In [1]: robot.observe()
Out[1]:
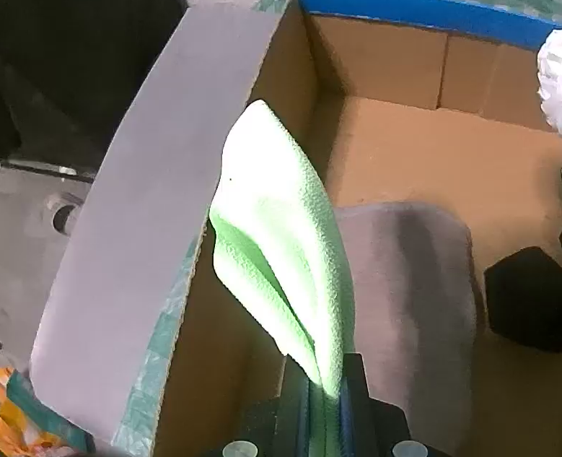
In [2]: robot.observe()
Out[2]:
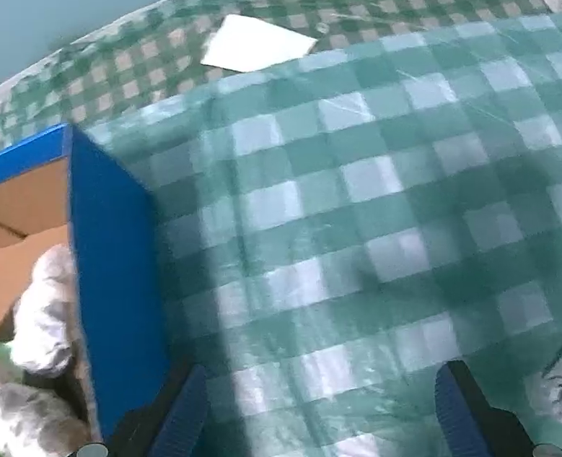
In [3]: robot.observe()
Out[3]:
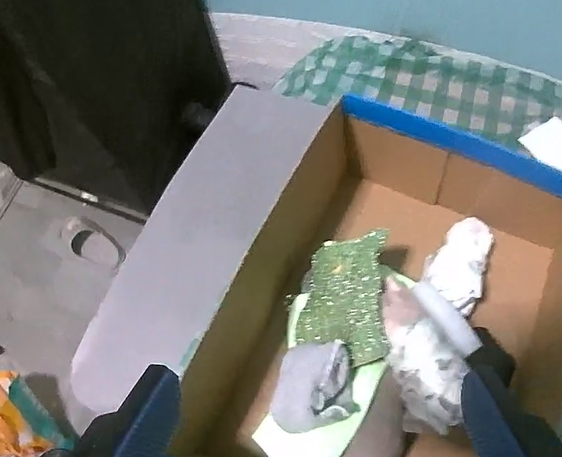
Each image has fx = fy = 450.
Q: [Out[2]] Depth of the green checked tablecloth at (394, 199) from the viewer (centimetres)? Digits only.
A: 29
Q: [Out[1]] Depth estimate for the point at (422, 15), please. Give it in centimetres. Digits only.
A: 23
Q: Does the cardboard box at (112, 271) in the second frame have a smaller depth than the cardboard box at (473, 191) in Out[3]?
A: yep
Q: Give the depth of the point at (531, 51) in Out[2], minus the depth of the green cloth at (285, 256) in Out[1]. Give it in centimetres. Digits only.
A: 21
